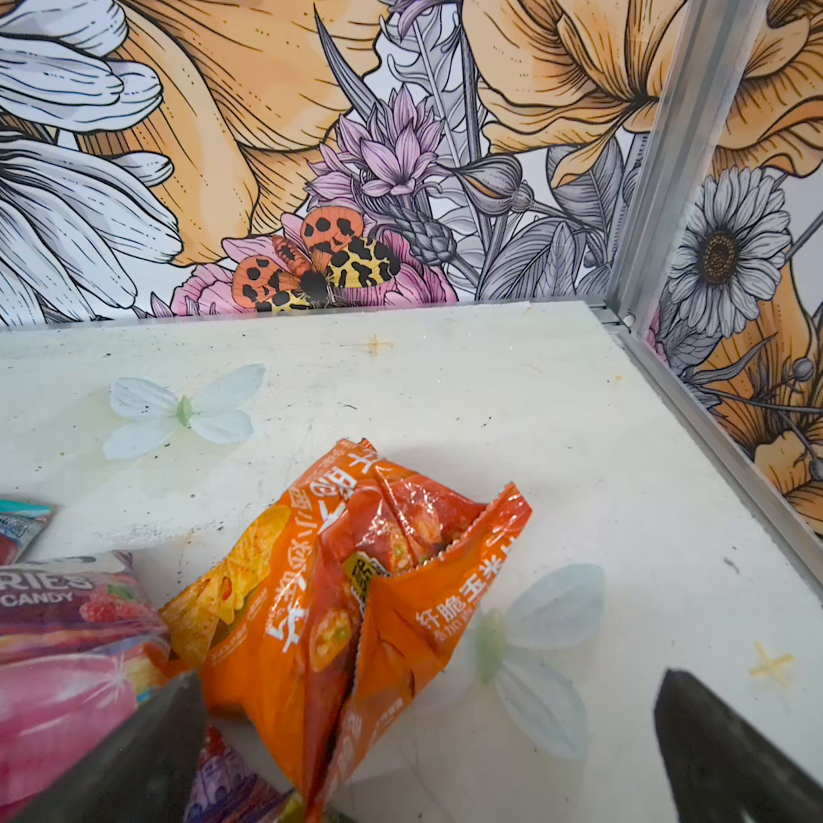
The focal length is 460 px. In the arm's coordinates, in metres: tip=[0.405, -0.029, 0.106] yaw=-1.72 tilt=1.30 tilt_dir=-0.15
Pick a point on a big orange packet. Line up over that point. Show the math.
Big orange packet: at (317, 629)
Going straight down, the gripper lands at: (421, 816)
Error right in the picture ≈ -0.030 m
Error up in the picture ≈ 0.028 m
Picture right, in the arm's axes = (cos(yaw), sin(yaw)) = (cos(-1.72), sin(-1.72)) = (-0.149, -0.989)
Picture up, in the arm's axes = (-sin(yaw), cos(yaw)) = (0.989, -0.149)
Move = error right × picture right + error up × picture up = -0.030 × (-0.149, -0.989) + 0.028 × (0.989, -0.149) = (0.032, 0.025) m
New position = tip + move = (0.405, -0.029) + (0.032, 0.025) = (0.437, -0.004) m
Distance to move = √(0.032² + 0.025²) = 0.041 m
Already lined up (within 0.02 m)? 0.041 ≥ 0.02, so no
